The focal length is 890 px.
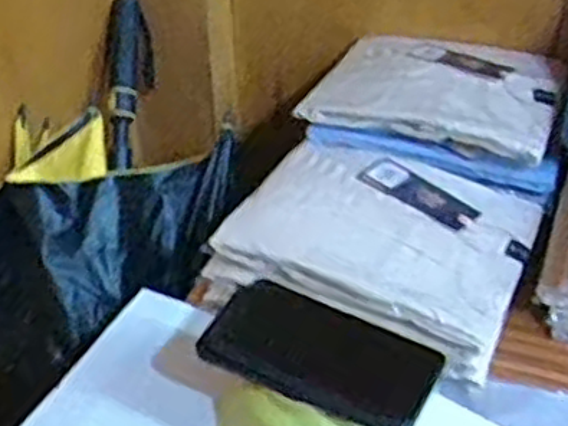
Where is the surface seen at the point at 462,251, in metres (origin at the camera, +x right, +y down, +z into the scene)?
(0.164, 0.035, 0.811)

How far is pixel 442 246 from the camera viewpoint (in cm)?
80.9

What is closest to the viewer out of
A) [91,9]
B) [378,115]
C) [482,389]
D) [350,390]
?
[350,390]

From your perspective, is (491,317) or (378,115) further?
(378,115)

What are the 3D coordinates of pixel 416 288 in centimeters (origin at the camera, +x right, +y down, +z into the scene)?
(11.2, 6.4, 75.2)

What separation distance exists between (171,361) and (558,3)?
0.698m

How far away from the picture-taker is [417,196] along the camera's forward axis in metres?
0.861

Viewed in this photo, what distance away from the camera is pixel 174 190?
0.991 meters

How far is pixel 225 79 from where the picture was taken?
1.159 metres

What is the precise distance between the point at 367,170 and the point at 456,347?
0.237 m

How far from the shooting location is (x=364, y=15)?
48.23 inches

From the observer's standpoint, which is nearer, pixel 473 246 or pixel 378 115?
pixel 473 246

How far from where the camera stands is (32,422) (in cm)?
70.8

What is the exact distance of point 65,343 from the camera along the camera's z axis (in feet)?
2.984

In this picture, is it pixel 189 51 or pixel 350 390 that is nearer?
pixel 350 390

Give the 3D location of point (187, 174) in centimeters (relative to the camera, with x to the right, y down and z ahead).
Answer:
(-10.6, -4.2, 99.6)

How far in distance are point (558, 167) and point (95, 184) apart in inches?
18.44

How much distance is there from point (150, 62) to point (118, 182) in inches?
9.84

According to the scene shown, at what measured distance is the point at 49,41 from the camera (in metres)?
1.048

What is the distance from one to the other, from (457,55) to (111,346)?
51.1 centimetres

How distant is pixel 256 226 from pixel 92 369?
0.596 ft

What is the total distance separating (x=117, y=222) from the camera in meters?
0.949

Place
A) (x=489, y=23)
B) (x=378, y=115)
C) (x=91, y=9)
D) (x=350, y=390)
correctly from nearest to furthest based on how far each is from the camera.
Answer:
(x=350, y=390) → (x=378, y=115) → (x=91, y=9) → (x=489, y=23)
